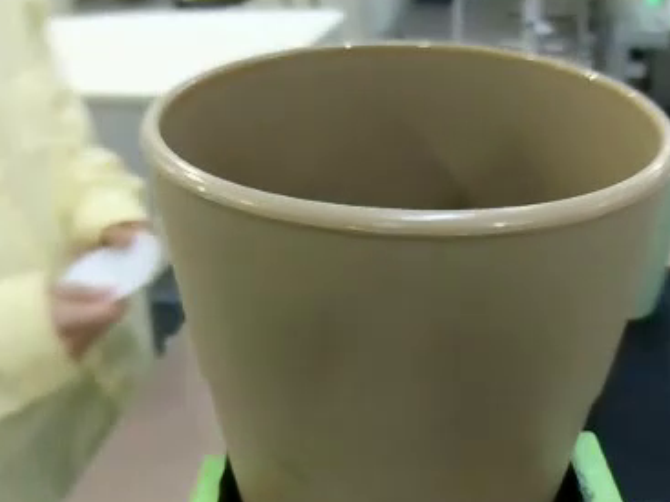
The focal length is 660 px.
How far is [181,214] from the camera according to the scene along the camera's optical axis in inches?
3.31

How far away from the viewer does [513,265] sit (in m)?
0.073

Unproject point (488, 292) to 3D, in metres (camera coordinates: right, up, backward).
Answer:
(0.017, -0.005, -0.074)

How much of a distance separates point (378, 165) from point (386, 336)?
70 mm

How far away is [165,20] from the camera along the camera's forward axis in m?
1.599

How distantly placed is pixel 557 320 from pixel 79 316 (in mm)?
501

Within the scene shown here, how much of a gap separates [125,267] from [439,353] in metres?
0.529

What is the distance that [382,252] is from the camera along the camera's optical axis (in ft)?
0.235

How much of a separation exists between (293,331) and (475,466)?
36 mm

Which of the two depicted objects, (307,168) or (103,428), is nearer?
(307,168)

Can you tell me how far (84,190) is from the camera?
659 millimetres

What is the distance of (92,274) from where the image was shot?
0.565 meters

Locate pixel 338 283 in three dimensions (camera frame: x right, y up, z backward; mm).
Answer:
(0, -4, -75)

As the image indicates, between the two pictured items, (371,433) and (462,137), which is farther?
(462,137)

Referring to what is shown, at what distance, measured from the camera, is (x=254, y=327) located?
0.085m

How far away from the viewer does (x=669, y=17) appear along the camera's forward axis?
2074 mm

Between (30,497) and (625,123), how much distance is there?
0.702 metres

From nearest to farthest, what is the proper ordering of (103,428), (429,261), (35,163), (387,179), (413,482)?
(429,261) → (413,482) → (387,179) → (35,163) → (103,428)

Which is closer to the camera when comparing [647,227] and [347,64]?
[647,227]

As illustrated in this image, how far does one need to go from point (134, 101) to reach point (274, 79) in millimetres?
1154

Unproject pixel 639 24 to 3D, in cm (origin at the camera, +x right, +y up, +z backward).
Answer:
(103.2, 76.7, -201.8)

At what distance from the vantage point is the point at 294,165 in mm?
135

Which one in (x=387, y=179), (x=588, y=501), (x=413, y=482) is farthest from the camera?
(x=387, y=179)
